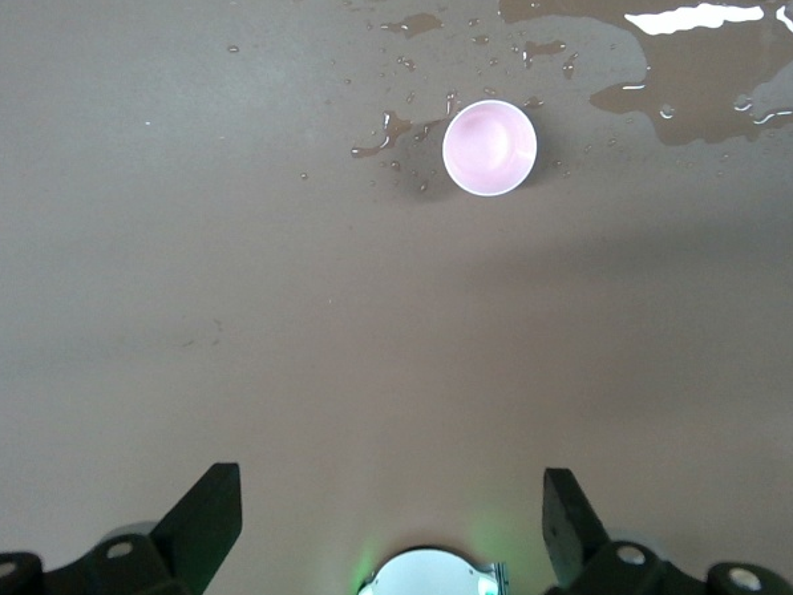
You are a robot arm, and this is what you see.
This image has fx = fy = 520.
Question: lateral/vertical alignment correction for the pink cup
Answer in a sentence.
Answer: Pointing the fingers straight at the pink cup calls for a shift of 7.1 centimeters right and 18.4 centimeters up.

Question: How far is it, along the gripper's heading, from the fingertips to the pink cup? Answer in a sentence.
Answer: The remaining forward travel before the fingers are even with the pink cup is 33.1 centimeters.

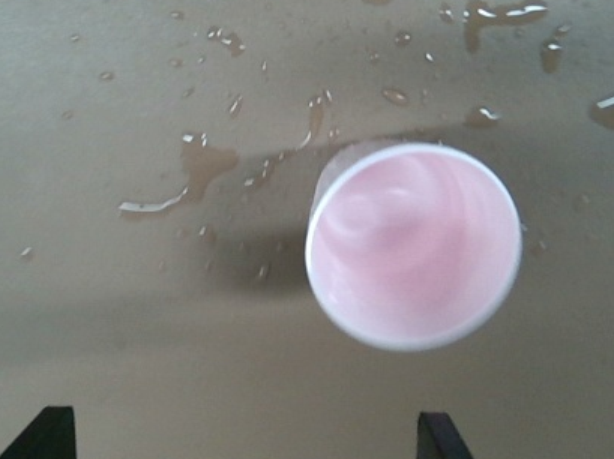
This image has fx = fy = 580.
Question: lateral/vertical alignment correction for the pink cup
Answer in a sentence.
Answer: Pointing the fingers straight at the pink cup calls for a shift of 7.0 centimeters right and 4.6 centimeters up.

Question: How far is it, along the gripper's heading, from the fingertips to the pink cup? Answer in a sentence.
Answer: The remaining forward travel before the fingers are even with the pink cup is 10.8 centimeters.

